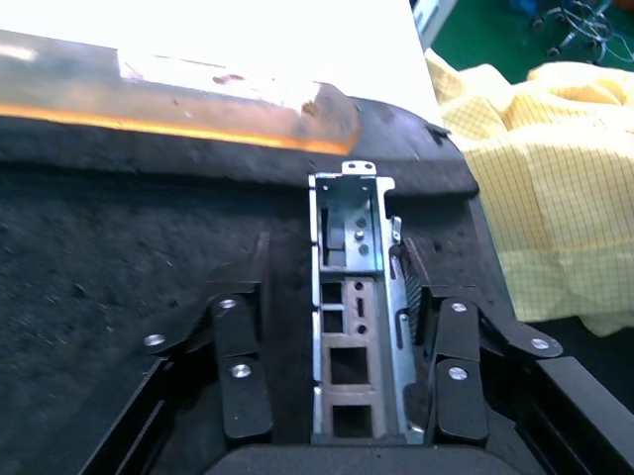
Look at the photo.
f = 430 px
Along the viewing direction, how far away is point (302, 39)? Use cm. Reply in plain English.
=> 24.6cm, roughly.
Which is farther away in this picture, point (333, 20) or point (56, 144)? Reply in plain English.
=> I'd go with point (333, 20).
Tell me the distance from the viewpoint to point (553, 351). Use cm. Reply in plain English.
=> Roughly 9.8cm.
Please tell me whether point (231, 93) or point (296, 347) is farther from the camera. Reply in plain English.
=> My answer is point (231, 93).
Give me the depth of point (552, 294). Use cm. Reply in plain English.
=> 29.7cm.
